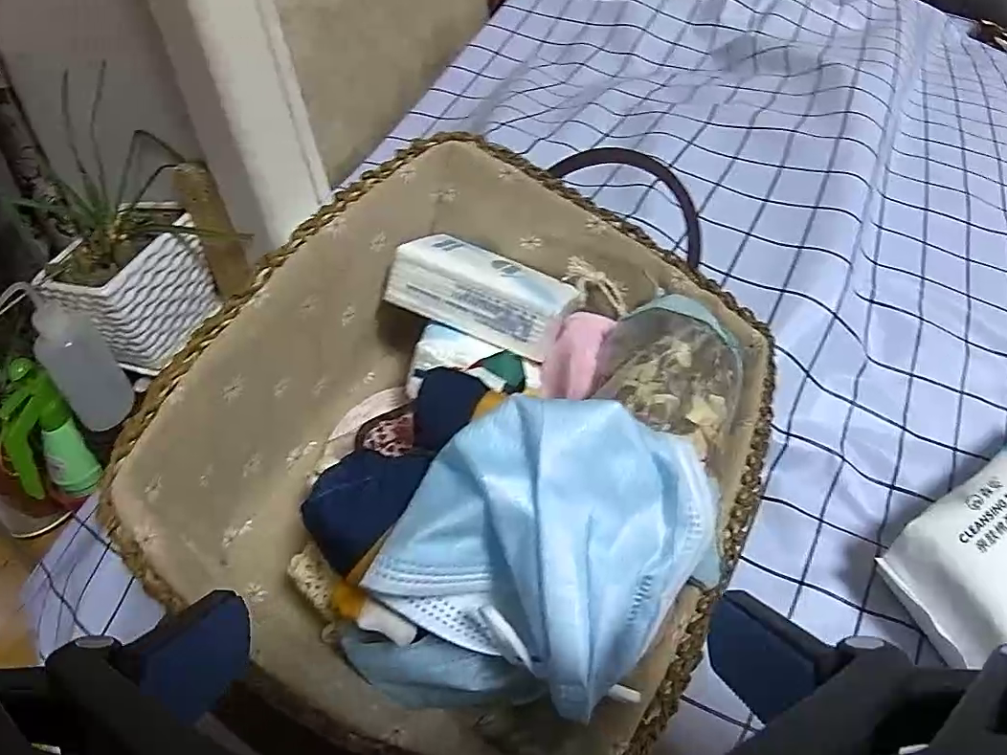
- For the white tissue pack located at x=458, y=284 to end up at the potted plant located at x=133, y=267, does it shift right or left? Return JSON.
- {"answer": "left"}
- To be at the white tissue pack located at x=458, y=284, must the potted plant located at x=133, y=267 go farther from the camera or closer to it? Return JSON.
- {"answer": "closer"}
